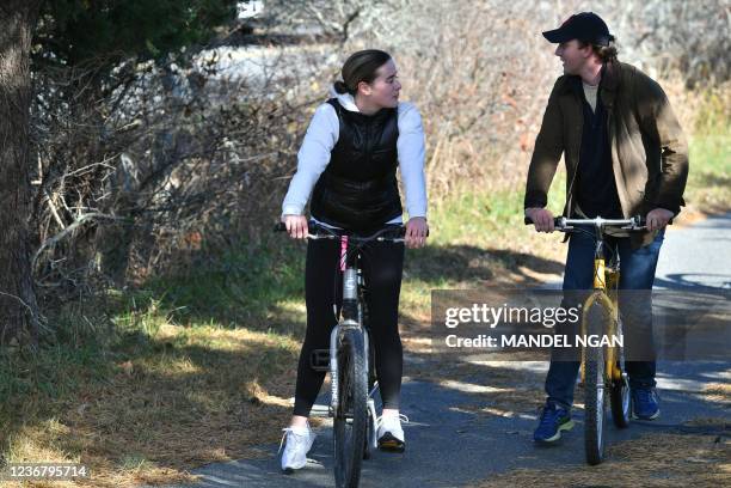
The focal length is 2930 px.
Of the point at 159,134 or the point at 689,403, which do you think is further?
the point at 159,134

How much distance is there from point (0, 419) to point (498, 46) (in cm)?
1964

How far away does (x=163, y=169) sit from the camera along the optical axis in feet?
70.1

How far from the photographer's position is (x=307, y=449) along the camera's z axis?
13.4 metres

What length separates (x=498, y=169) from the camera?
1335 inches

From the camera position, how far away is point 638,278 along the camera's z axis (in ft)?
47.0

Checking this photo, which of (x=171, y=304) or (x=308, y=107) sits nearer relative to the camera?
(x=171, y=304)

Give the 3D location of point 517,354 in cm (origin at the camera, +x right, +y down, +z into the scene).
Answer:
(102, 74, 1964)

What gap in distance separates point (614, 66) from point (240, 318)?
7590mm

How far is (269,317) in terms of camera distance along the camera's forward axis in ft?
69.6

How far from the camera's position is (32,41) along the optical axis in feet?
60.0

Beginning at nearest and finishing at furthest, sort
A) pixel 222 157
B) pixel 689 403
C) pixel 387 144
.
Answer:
pixel 387 144 < pixel 689 403 < pixel 222 157

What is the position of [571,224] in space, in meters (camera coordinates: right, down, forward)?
(0.95, -0.09, 13.50)

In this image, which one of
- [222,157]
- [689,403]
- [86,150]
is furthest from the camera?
[222,157]

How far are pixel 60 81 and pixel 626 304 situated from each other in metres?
5.07

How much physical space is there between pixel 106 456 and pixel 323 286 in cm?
160

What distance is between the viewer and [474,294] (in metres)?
24.1

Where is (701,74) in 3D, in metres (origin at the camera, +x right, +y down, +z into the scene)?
(7.03, -3.54, 61.28)

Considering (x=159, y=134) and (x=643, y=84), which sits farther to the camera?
(x=159, y=134)

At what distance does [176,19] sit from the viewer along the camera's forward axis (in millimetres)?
18359

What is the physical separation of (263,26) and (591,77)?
14.7m

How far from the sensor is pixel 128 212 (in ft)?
70.1

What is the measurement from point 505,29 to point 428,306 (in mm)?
11363
